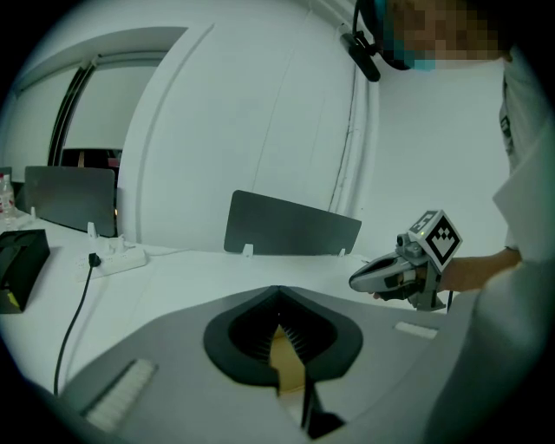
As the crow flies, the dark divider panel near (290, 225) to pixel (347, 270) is 0.384 m.
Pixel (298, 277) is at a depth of 0.454 m.
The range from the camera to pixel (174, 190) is 0.432 m.
